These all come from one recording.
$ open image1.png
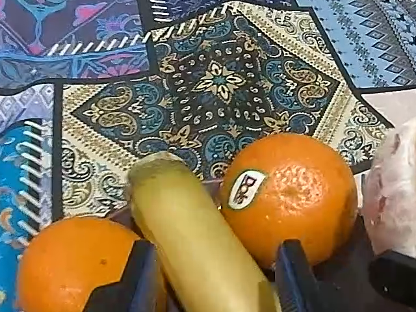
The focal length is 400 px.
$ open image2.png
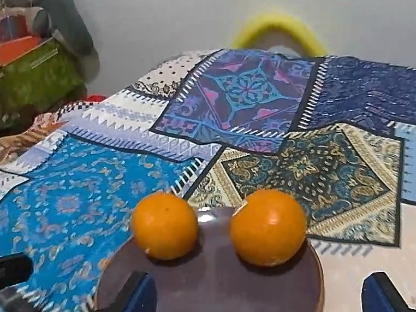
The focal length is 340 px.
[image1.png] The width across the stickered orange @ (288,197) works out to 6.1cm.
